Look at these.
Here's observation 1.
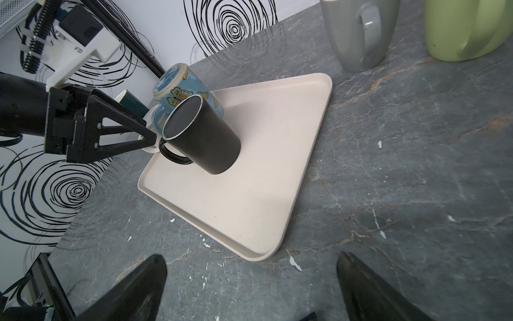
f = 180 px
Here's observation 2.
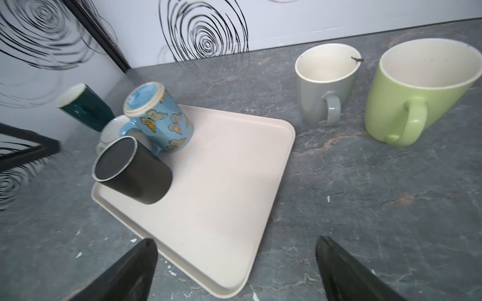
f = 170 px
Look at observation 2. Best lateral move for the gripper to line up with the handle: right.
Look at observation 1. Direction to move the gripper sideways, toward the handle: left.
